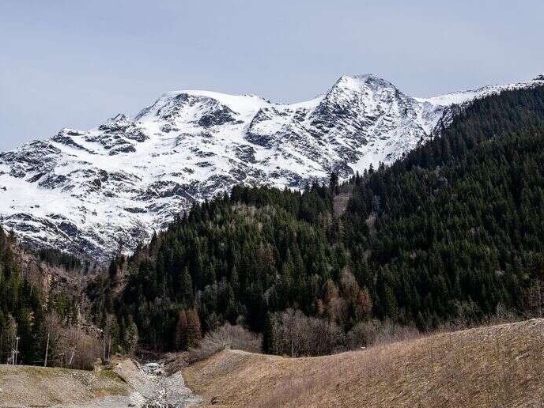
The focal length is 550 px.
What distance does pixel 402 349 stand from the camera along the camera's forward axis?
1555 inches

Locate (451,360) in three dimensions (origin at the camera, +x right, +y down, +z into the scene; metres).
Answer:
(10.02, 8.88, 30.21)

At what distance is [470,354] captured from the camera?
29600 mm

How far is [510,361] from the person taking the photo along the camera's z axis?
2556 cm

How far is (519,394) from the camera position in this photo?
69.9 feet

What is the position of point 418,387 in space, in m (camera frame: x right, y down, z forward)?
(7.88, 9.93, 28.87)

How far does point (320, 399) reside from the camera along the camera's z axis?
37.5 meters

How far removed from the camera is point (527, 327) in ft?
96.7

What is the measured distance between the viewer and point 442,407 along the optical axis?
954 inches

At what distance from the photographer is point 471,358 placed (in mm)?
28812

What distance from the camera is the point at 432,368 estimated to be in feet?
101
